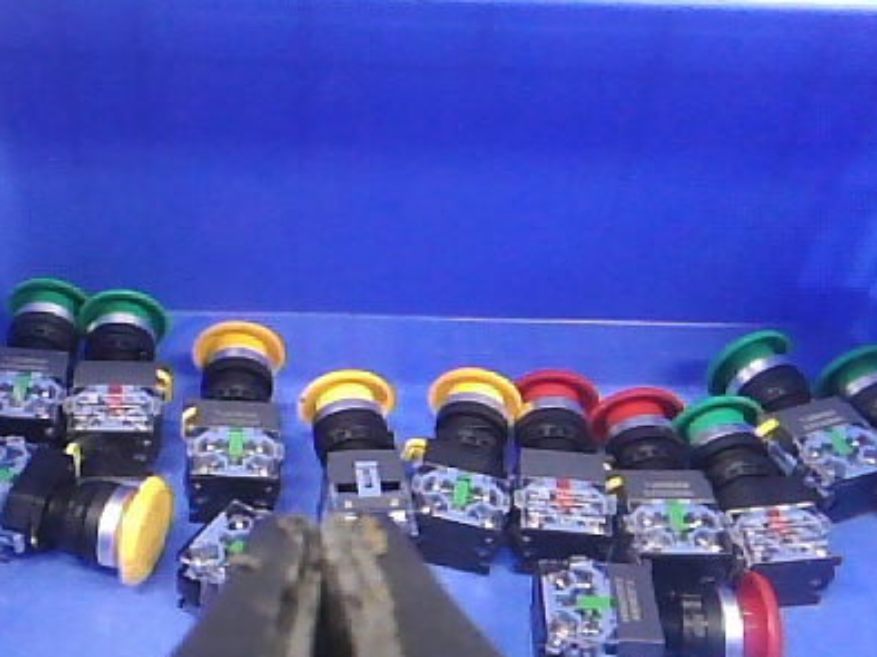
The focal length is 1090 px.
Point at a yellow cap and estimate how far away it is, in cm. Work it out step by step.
Position in the image: (145, 522)
Edges: (127, 582), (159, 477)
Span in the image = sqrt((159 - 127)^2 + (582 - 477)^2) = 110 px
Physical span ≈ 3.7 cm
Depth = focal length * physical span / span in the image = 1090 * 3.7 / 110 = 36.7 cm
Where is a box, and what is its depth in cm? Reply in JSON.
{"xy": [595, 177], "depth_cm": 46.0}
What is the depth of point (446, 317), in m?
0.506
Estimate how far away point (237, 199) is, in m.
0.462
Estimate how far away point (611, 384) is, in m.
0.487
